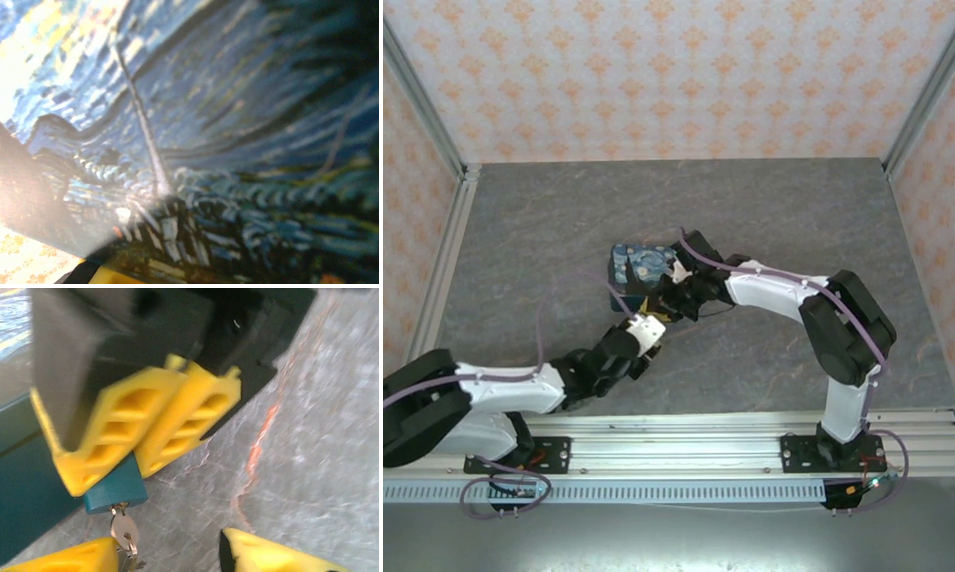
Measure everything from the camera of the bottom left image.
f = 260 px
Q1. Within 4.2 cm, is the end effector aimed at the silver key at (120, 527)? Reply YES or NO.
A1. YES.

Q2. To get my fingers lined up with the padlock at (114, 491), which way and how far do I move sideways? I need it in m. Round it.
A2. left by 0.02

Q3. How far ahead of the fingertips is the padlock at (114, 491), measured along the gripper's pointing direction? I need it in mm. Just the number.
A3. 12

